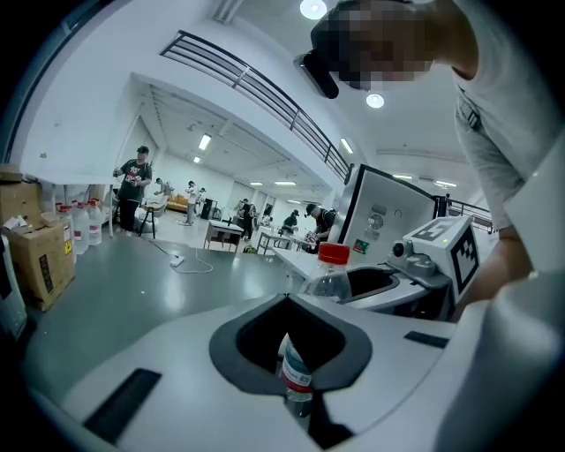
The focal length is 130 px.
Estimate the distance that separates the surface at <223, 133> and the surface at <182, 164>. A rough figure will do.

About 3.8 m

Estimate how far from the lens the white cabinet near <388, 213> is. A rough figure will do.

About 0.6 m

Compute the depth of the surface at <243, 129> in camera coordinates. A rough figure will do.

About 2.5 m

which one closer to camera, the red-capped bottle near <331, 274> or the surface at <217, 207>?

The red-capped bottle near <331, 274>

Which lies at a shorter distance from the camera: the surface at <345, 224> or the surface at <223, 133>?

The surface at <345, 224>

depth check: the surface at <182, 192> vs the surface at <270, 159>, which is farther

The surface at <182, 192>

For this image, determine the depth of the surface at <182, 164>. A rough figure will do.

About 4.7 m

